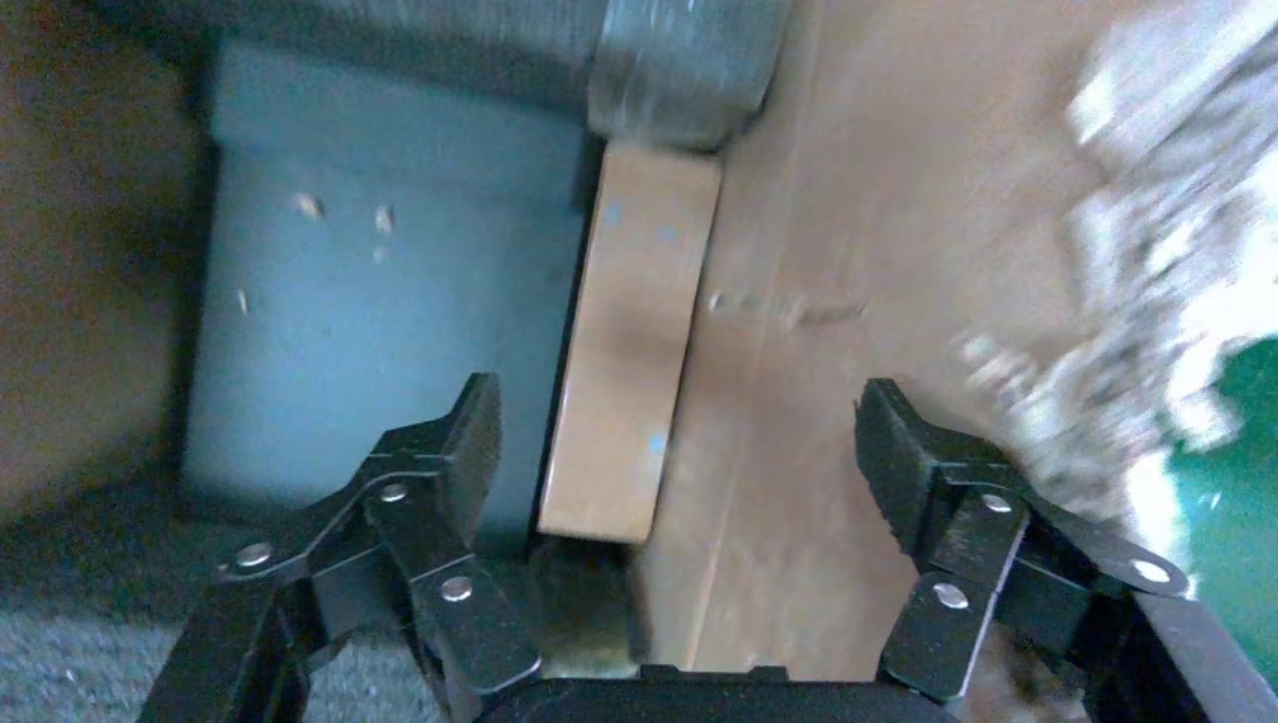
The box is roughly 5.1 centimetres across.
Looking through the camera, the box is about 29.2 centimetres away.
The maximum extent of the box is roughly 17.6 centimetres.
